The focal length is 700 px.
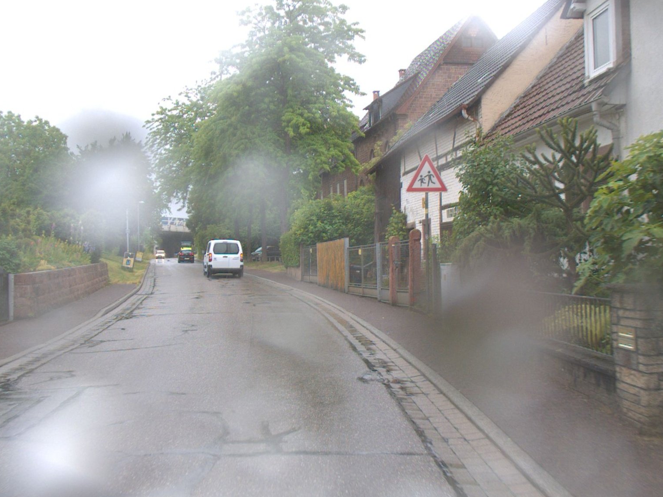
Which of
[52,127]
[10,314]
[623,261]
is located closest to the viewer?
[623,261]

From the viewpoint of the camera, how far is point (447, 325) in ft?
38.3

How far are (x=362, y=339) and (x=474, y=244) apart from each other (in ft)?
7.53

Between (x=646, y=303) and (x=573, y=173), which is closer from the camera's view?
(x=646, y=303)

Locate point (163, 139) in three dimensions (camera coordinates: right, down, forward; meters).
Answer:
(-15.90, -9.81, 66.16)

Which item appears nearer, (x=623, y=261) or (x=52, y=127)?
(x=623, y=261)

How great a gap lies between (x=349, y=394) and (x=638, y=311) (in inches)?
115

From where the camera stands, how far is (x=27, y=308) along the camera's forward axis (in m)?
15.1

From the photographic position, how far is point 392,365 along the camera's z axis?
9164 mm

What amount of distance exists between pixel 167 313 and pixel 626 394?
38.1 ft

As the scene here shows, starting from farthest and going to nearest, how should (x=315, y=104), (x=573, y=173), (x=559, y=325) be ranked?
1. (x=315, y=104)
2. (x=573, y=173)
3. (x=559, y=325)

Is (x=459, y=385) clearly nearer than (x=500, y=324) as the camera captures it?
Yes

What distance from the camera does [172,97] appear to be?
217ft

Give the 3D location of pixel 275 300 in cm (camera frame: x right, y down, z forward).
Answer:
(-152, 136, 1913)

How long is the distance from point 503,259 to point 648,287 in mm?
4859

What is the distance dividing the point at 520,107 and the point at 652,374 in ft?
44.7

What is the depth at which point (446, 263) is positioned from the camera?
11439 millimetres

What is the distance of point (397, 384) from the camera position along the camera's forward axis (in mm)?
7755

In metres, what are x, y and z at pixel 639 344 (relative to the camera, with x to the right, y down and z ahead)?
(2.90, 0.86, 6.73)

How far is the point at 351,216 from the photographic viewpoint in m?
30.8

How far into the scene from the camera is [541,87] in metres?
17.4

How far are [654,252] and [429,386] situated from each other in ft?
8.99

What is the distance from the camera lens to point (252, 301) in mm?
19008
